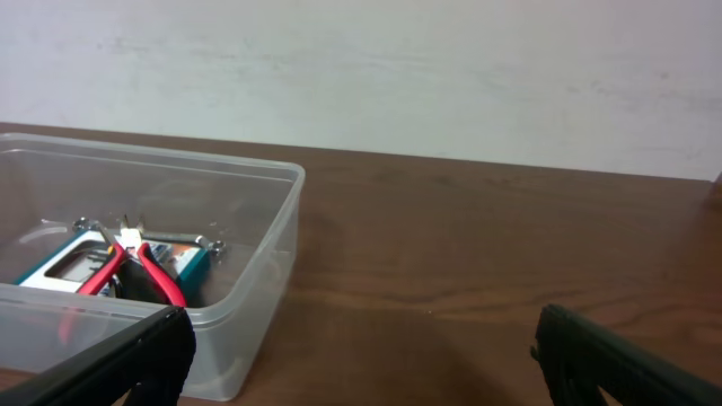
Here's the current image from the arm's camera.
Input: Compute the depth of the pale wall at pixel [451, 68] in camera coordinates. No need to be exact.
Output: 540 mm
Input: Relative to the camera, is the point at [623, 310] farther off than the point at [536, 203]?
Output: no
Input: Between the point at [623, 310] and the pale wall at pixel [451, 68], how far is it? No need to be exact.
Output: 377 mm
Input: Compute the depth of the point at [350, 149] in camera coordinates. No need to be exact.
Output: 618 mm
